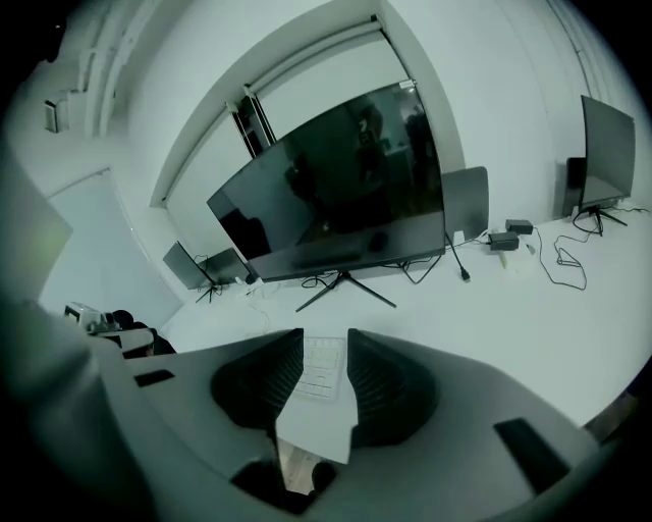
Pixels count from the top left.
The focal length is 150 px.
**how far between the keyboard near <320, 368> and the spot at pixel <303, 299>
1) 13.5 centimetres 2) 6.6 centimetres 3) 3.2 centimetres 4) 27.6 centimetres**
4)

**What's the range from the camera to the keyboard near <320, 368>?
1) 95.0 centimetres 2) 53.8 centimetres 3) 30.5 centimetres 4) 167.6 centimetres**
3)

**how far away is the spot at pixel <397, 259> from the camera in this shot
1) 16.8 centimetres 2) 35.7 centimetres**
2)

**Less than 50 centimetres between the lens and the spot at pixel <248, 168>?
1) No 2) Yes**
2)

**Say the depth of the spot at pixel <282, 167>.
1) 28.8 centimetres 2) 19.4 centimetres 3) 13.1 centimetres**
1)

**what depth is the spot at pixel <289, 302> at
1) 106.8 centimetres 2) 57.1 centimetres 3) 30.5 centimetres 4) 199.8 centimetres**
2)

